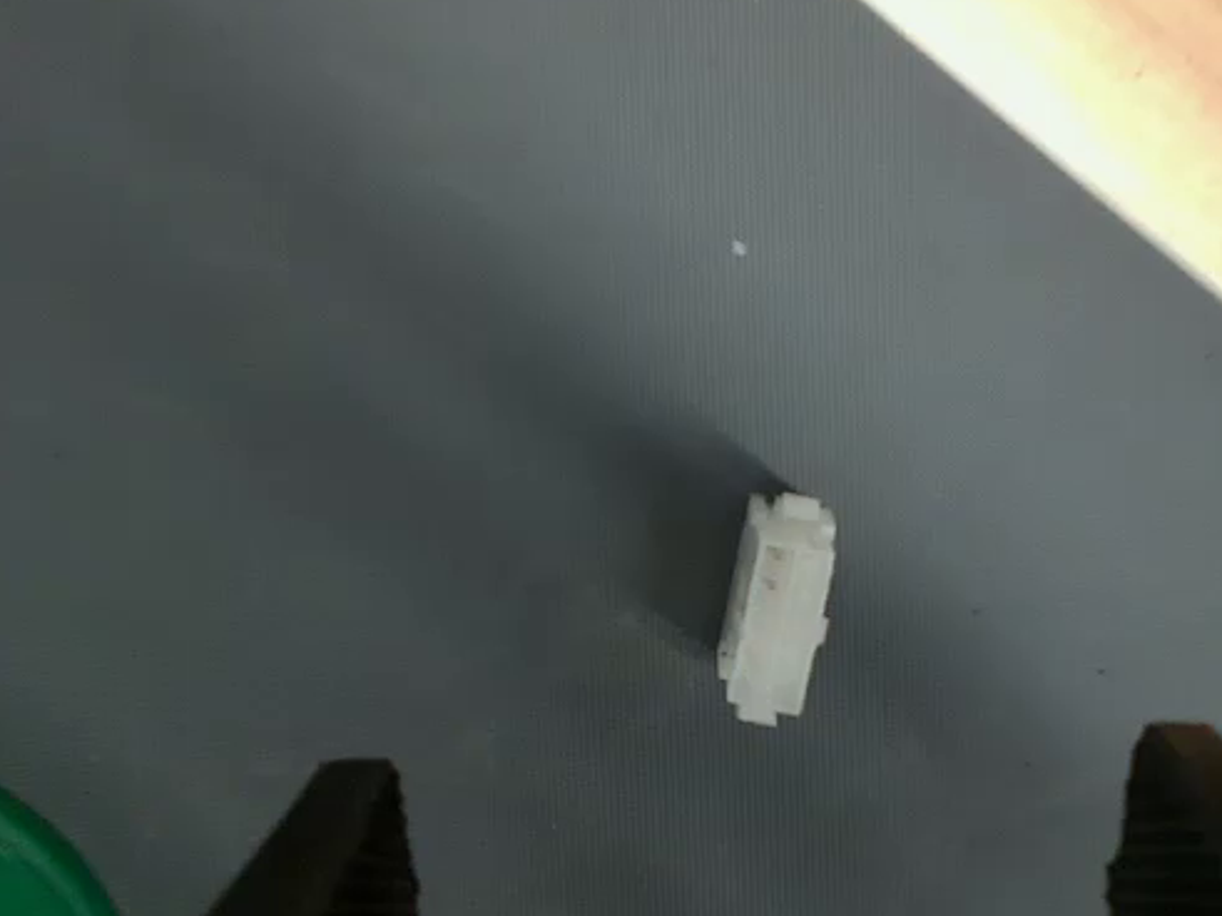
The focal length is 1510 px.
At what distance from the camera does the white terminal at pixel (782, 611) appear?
About 20.0 centimeters from the camera.
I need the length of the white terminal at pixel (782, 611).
Somewhere around 3.2 centimeters.
